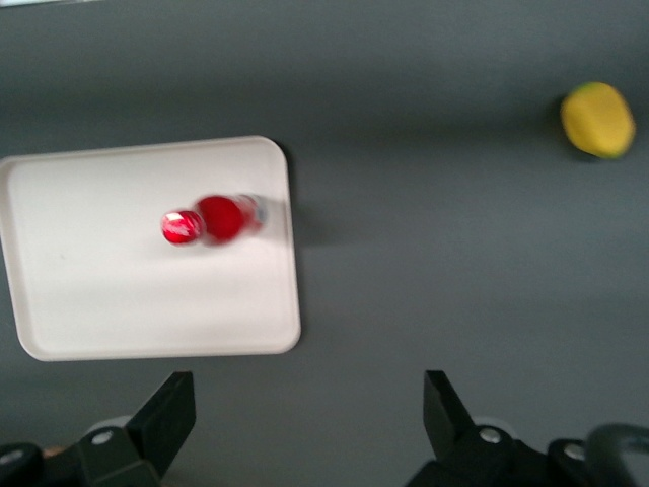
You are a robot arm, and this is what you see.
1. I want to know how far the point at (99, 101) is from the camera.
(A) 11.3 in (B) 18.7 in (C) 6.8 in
B
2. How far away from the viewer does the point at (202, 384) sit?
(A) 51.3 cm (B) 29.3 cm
A
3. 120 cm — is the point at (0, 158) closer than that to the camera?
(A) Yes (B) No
A
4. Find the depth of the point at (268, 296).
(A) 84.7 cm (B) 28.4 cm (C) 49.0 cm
C
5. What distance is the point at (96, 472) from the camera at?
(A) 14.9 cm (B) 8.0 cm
B
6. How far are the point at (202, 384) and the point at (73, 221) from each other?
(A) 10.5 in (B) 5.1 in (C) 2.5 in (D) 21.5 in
A
